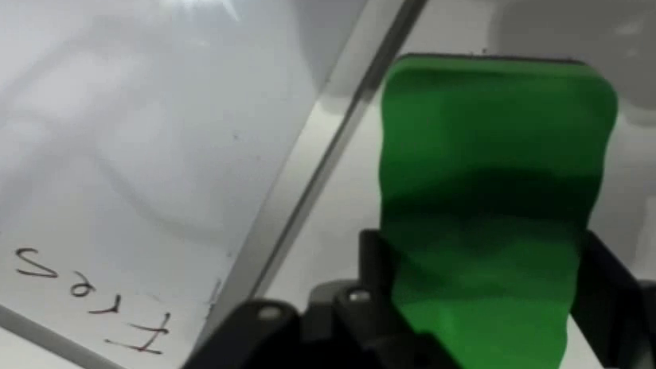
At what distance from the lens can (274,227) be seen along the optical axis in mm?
246

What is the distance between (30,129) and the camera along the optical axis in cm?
25.2

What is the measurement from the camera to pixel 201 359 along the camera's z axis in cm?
10.4

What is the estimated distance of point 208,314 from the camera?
276 mm

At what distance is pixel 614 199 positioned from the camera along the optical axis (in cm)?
20.9

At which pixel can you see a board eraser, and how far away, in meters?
(498, 128), 0.137 meters

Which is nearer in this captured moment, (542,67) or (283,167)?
(542,67)

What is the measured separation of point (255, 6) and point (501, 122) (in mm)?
107

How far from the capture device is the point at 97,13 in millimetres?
221

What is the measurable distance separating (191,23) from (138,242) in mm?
104

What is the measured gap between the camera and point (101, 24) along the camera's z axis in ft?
0.731

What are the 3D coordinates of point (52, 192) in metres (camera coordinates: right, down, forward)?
(-0.119, 0.004, 0.264)

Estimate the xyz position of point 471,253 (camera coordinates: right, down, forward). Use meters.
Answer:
(0.038, 0.018, 0.150)

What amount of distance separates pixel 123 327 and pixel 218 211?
0.092 meters

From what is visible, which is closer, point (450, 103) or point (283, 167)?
point (450, 103)

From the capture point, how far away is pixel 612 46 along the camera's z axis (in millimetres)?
186

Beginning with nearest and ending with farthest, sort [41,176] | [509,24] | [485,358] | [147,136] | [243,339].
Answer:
1. [243,339]
2. [485,358]
3. [509,24]
4. [147,136]
5. [41,176]

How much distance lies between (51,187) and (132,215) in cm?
3.7
